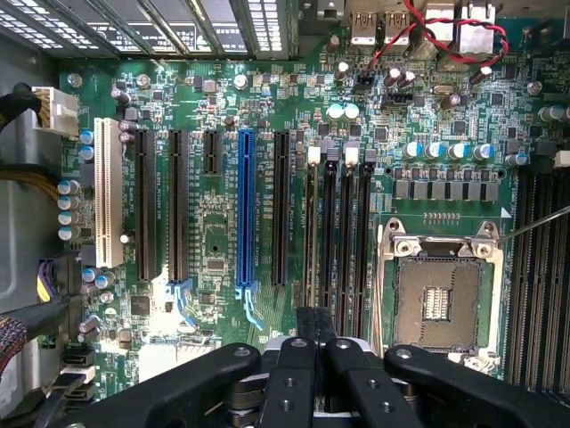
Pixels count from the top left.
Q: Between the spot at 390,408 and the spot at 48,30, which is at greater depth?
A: the spot at 48,30
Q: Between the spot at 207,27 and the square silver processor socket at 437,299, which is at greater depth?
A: the square silver processor socket at 437,299
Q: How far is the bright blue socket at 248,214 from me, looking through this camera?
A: approx. 8.1 in
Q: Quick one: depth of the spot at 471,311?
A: approx. 8.3 in
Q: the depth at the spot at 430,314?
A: approx. 8.3 in
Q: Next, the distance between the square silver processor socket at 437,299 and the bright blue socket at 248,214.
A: approx. 4.9 in
